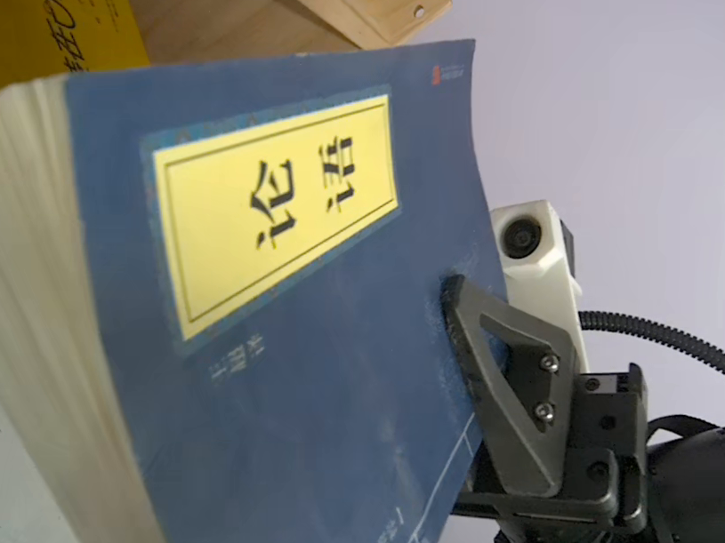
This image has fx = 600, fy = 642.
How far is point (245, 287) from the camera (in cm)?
11.1
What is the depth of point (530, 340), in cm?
23.5
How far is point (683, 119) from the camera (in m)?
0.54
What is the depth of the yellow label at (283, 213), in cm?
11.4
